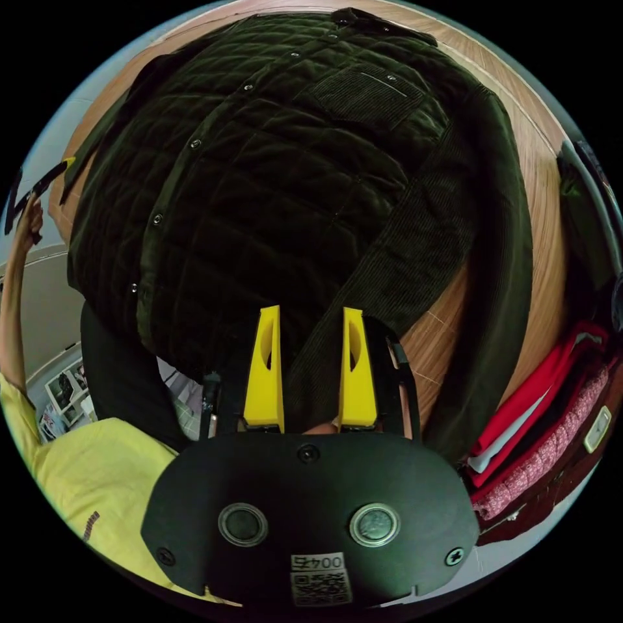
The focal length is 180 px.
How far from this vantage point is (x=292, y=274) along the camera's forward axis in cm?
15.7

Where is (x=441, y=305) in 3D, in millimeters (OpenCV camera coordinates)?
(148, -7, 175)

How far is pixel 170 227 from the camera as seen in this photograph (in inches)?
5.47

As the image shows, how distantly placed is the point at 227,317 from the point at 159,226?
0.124 meters

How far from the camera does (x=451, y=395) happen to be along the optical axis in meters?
0.192

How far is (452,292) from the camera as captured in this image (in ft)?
0.559

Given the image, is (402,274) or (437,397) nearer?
(402,274)

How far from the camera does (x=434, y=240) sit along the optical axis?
14.3cm

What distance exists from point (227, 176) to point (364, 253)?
14.6 centimetres

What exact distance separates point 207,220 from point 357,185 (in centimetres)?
14.1

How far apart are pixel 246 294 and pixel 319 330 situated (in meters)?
0.075

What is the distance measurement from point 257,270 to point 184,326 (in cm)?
10.3

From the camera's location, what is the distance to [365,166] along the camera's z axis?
12.8 centimetres

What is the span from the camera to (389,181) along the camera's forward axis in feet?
0.432

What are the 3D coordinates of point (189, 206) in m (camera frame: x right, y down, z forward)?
(-0.119, -0.103, 0.135)

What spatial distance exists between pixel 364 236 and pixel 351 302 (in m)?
0.059

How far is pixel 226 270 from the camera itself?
0.154 metres

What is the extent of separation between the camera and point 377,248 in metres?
0.149

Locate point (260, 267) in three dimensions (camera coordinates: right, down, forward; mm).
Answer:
(-46, -39, 155)

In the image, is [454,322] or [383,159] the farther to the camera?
[454,322]
